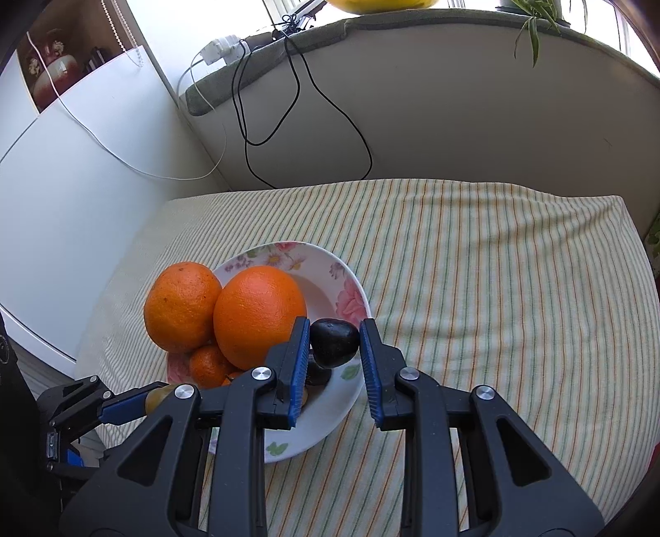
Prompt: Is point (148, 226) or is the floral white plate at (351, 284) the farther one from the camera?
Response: point (148, 226)

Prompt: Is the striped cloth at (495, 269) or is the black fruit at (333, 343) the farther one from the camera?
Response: the striped cloth

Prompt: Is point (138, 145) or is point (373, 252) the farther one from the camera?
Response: point (138, 145)

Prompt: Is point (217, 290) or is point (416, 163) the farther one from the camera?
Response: point (416, 163)

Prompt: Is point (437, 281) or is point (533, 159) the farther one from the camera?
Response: point (533, 159)

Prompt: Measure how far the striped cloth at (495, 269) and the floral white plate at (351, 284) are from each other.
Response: 11.5 centimetres

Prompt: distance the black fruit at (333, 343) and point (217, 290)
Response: 10.5 centimetres

